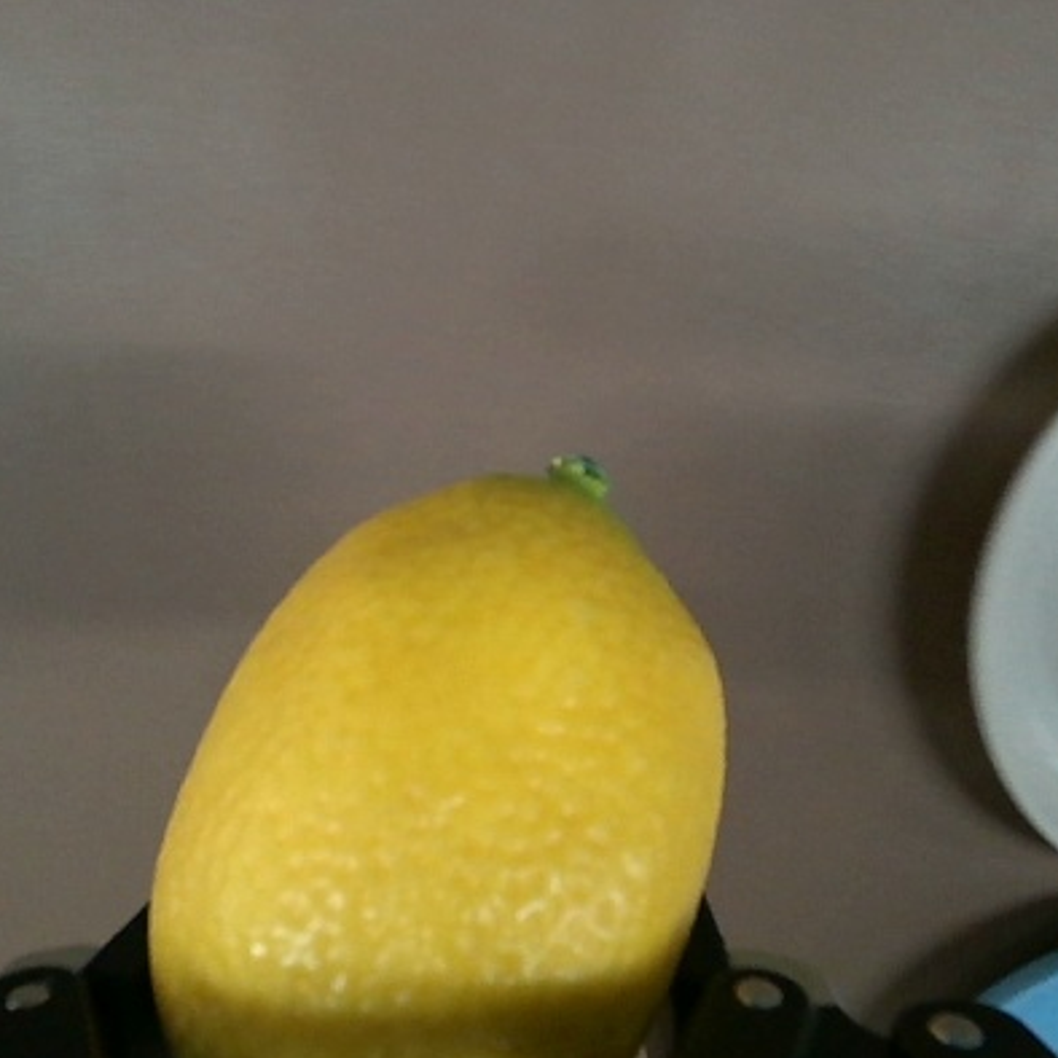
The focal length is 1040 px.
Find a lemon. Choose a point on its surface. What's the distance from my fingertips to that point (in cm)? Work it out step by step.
Where the fingertips would meet: at (439, 918), depth ≈ 16.4 cm
Lemon: at (433, 860), depth ≈ 10.1 cm
Forward = object depth - fingertip depth = 10.1 - 16.4 = -6.3 cm
Right of the fingertips ≈ 0.3 cm
Down from the fingertips ≈ -3.0 cm
Straight-line distance = √(forward² + right² + down²) = √((-6.3)² + 0.3² + (-3.0)²) = 7.0 cm
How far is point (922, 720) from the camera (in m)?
0.315
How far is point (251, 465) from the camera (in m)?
0.291
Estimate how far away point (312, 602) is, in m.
0.120
